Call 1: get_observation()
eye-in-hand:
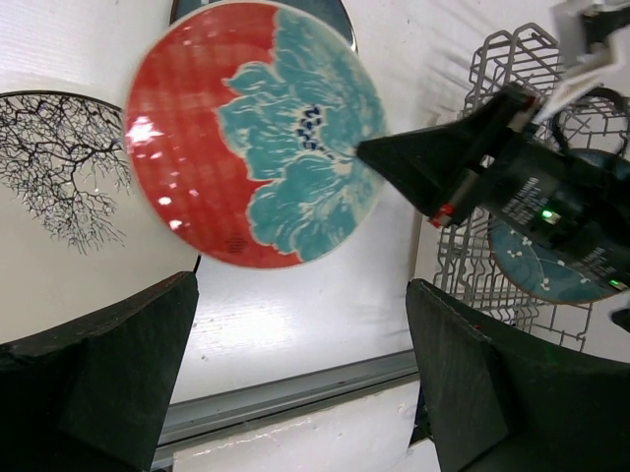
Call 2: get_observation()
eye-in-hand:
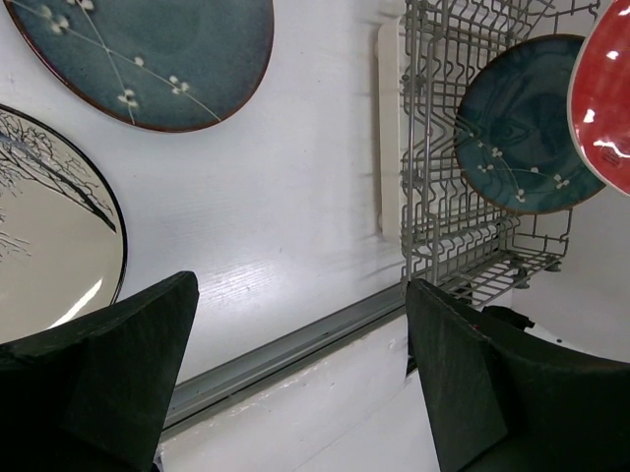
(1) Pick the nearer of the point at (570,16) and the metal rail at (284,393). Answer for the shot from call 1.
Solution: It looks like the point at (570,16) is nearer.
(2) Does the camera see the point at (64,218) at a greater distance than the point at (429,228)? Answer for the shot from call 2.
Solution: no
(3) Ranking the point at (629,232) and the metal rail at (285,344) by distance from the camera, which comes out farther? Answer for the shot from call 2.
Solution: The point at (629,232) is the more distant one.
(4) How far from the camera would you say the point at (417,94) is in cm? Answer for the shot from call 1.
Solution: Roughly 54 cm.
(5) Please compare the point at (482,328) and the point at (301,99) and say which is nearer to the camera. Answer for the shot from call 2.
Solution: The point at (482,328), by the look of it.
